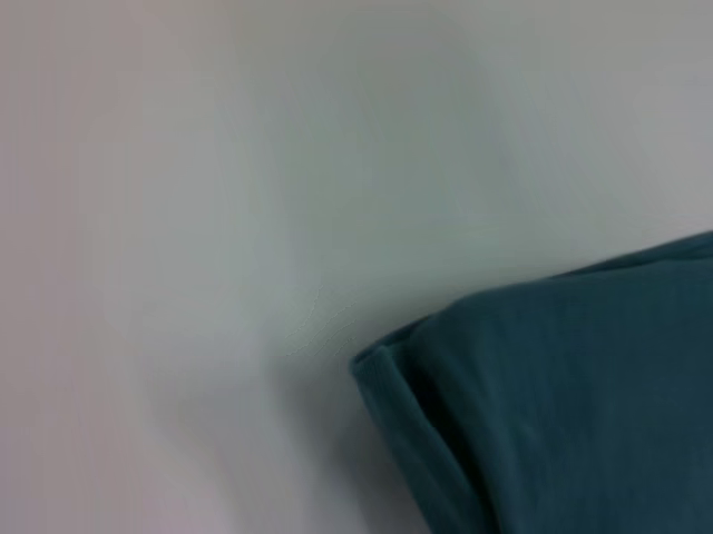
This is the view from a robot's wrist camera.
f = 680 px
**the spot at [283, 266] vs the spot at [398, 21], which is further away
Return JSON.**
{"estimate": "spot at [398, 21]"}

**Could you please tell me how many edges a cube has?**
A cube has twelve edges.

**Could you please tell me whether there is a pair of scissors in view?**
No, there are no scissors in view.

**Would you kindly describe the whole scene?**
A dark teal piece of folded fabric lies at the lower right on a plain, pale surface. The surface looks whitish grey with a slight pink tint towards the left, and there is a soft shadow beside the fabric. The picture is a little blurry.

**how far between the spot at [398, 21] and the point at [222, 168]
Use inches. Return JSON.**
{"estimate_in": 4.5}

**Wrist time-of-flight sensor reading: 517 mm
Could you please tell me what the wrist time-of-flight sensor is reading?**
The wrist time-of-flight sensor is reading 517 mm.

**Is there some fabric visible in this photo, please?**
Yes, a piece of fabric is visible.

